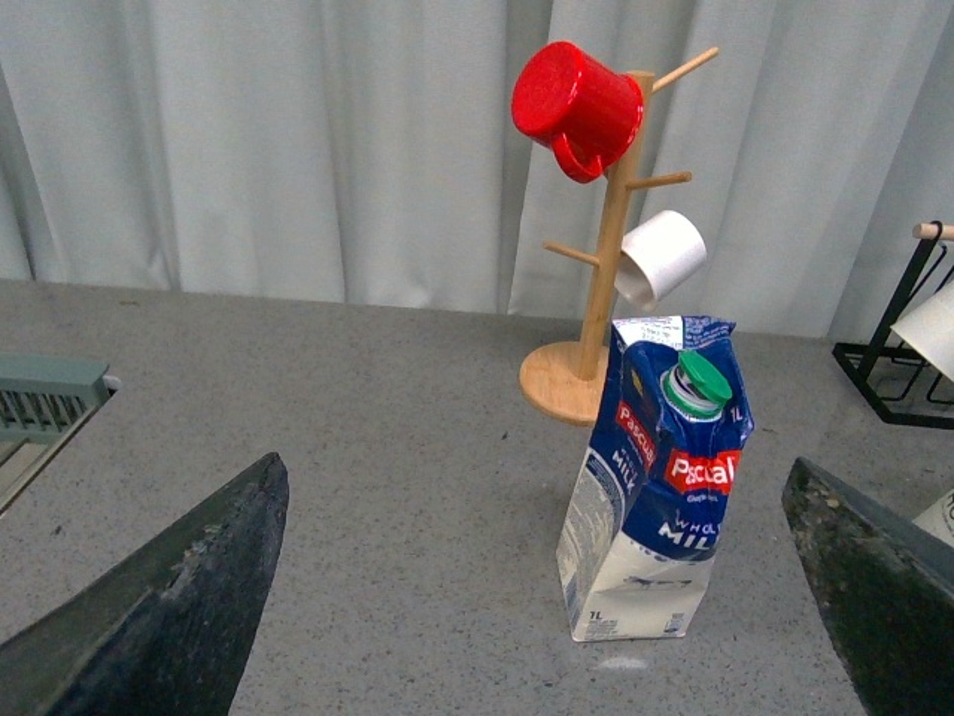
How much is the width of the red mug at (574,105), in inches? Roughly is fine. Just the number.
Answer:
4
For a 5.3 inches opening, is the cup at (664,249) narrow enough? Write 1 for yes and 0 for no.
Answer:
1
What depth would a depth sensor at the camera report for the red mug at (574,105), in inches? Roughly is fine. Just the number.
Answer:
15
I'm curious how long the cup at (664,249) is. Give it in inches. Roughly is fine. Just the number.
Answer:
3
